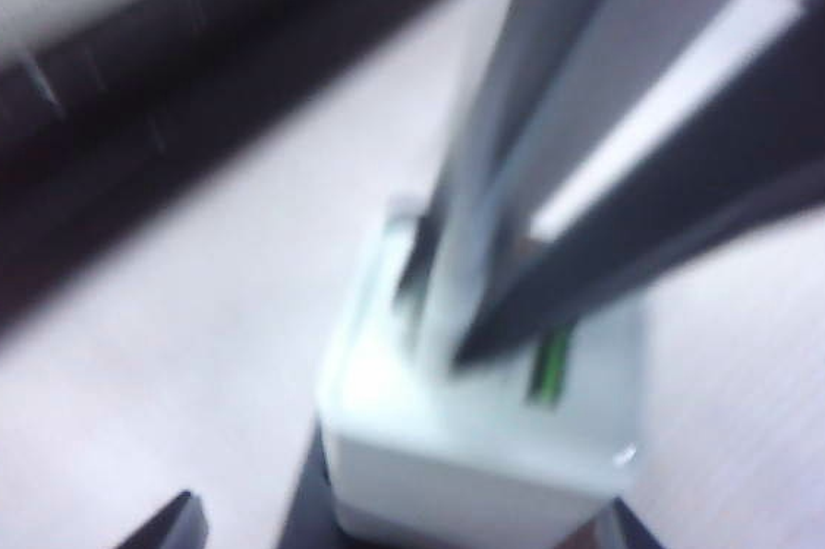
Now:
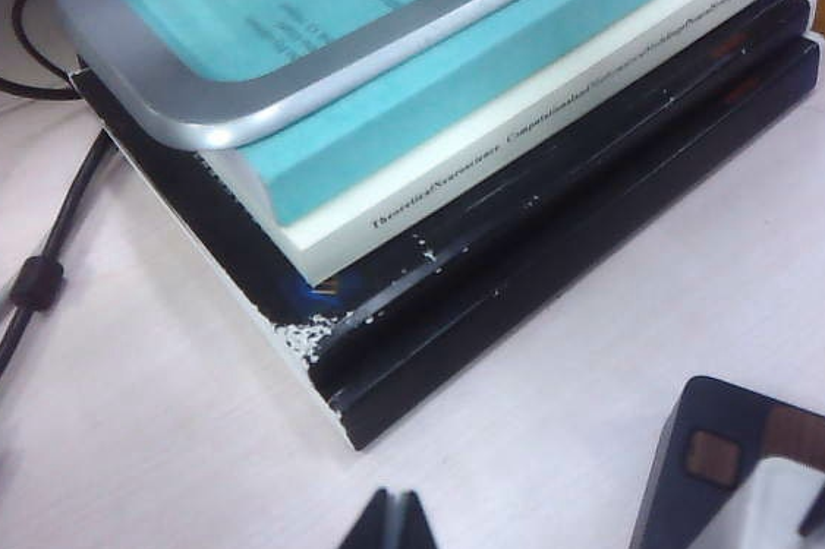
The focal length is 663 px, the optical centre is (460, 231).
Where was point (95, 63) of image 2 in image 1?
out of view
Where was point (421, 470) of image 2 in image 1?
[98, 360]
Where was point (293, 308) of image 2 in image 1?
out of view
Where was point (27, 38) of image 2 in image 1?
out of view
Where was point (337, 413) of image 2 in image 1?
out of view
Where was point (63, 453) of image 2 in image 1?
out of view
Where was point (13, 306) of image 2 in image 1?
out of view
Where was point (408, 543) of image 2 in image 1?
on the gripper
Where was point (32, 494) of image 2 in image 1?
out of view
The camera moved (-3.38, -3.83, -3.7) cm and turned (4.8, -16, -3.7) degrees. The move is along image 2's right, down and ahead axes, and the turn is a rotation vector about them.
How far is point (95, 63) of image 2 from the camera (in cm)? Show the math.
Same point in image 1: out of view, so can't triangulate
Depth ≈ 24.5 cm
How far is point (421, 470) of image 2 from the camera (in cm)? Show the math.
Same point in image 1: (98, 360)
Lens distortion: small
With the camera's turn undone = (98, 360) rotated by (-4.8, 16, 3.7) degrees = (299, 386)
Shift in x = 299 - 421 = -122 px
Pixels from centre = 299 - 460 = -161 px
Depth = (focal length × move right - pixels from centre × move ahead) / shift = (663 × (-3.38) - (-161) × (-3.7)) / (-122) = (-2240.94 - 595.7) / (-122) = -2836.64 / (-122) = 23.3 cm
